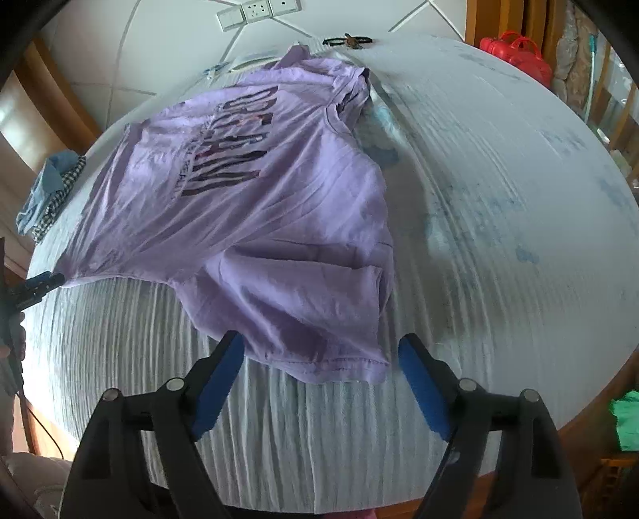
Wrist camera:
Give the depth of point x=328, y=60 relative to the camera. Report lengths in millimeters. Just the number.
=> 316
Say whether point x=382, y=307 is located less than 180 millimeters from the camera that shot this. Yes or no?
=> Yes.
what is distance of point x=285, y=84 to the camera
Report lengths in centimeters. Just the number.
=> 28.6
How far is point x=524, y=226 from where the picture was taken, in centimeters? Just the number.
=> 14.4
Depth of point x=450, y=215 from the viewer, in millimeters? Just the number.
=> 158
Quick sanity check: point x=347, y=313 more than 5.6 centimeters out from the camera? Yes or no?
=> Yes.
